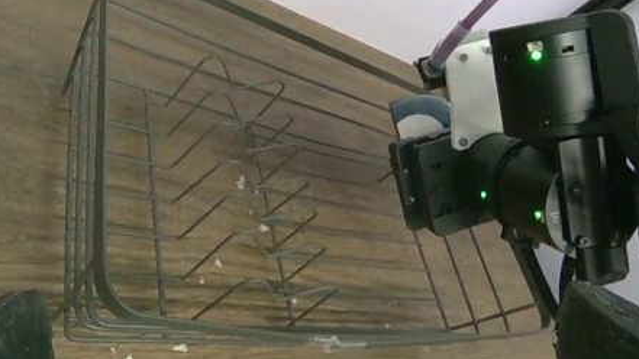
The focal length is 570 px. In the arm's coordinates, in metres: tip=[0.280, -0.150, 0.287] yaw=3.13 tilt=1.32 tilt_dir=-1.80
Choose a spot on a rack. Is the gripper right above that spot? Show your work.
Rack: pixel (210, 199)
Spot straight below the gripper: below the picture
Error right in the picture ≈ 0.122 m
Error up in the picture ≈ 0.248 m
Picture right, in the arm's axes = (cos(yaw), sin(yaw)) = (cos(3.13), sin(3.13)) = (-1.000, 0.012)
Picture up, in the arm's axes = (-sin(yaw), cos(yaw)) = (-0.012, -1.000)
Move = error right · picture right + error up · picture up = 0.122 · (-1.000, 0.012) + 0.248 · (-0.012, -1.000) = (-0.125, -0.247) m
Goal = tip + move = (0.280, -0.150) + (-0.125, -0.247) = (0.155, -0.397) m
Length of the move = √((-0.125)² + (-0.247)²) = 0.277 m
Lined up (within 0.02 m)? 0.277 ≥ 0.02, so no
